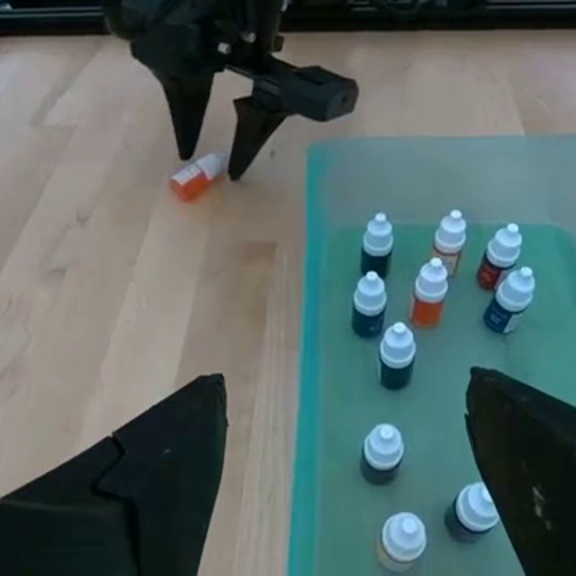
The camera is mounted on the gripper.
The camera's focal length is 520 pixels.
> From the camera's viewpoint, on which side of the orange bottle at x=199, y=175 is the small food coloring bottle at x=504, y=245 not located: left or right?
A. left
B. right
A. left
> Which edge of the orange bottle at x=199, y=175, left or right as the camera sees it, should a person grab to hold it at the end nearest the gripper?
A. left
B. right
B. right
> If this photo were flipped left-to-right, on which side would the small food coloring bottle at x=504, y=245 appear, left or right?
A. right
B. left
B. left
